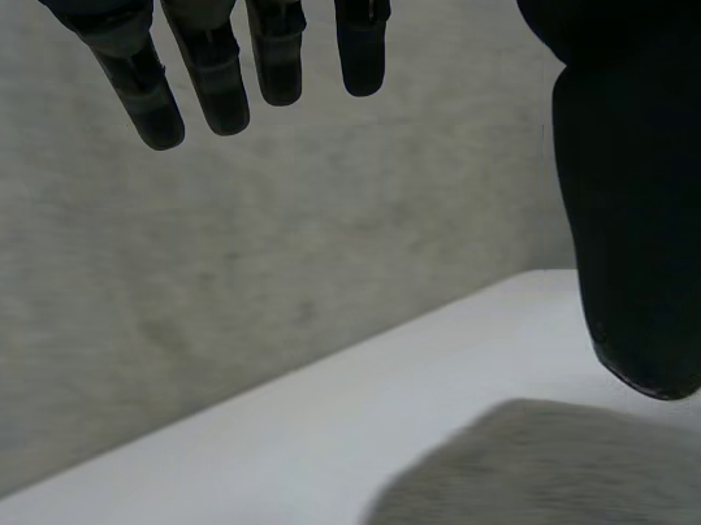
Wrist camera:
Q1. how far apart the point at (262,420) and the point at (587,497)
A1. ~13.4 inches

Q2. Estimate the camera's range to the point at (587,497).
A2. ~12.6 inches

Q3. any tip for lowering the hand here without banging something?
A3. Come down slowly and keep the fingertips from knocking the edge of the white surface.

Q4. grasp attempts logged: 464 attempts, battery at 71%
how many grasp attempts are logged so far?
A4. 464 attempts are logged so far.

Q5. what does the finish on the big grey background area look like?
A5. mottled, with faint darker blotches

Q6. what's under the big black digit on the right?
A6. a white surface

